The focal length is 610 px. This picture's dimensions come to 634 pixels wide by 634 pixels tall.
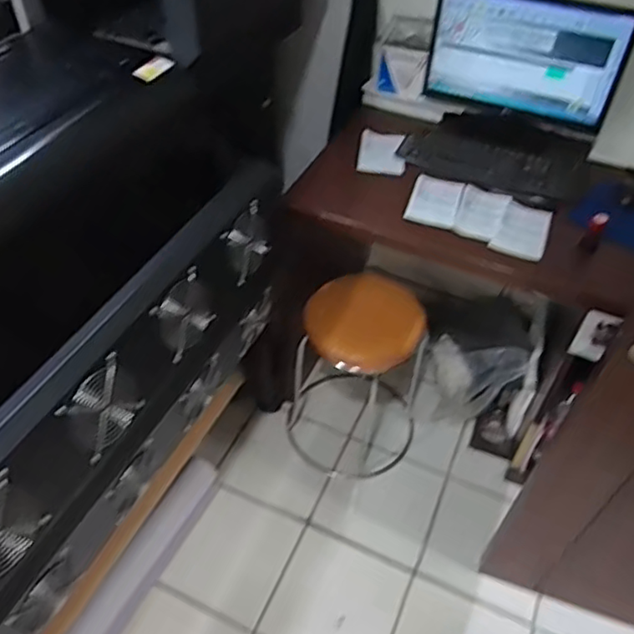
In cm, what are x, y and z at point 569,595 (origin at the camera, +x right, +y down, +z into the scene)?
(60.3, 66.7, 144.0)

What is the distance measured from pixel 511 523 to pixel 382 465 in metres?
0.510

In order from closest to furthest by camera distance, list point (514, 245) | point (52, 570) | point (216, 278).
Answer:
point (52, 570) < point (216, 278) < point (514, 245)

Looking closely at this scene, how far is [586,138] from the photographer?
60.28 inches

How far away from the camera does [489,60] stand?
1.450m

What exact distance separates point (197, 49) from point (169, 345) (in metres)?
0.541

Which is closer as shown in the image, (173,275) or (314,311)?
(173,275)

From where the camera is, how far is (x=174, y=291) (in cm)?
94.9

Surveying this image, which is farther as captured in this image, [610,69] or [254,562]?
[254,562]

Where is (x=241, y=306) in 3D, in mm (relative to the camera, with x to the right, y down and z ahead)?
(-145, -19, 1170)

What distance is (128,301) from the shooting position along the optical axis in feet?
2.967

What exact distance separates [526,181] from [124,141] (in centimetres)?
89.5

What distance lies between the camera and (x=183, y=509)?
1.599m

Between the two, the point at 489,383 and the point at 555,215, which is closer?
the point at 555,215

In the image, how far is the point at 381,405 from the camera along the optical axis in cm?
189.0

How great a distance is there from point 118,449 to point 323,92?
3.901ft

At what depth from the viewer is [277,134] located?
177.1cm

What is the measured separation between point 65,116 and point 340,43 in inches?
35.90

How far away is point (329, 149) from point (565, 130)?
1.934 feet

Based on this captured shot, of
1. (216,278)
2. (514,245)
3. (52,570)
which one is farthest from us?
(514,245)

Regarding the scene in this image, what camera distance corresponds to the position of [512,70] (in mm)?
1441

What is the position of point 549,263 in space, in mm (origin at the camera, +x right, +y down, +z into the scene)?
(515, -118, 1349)

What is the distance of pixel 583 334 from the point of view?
1.243 metres
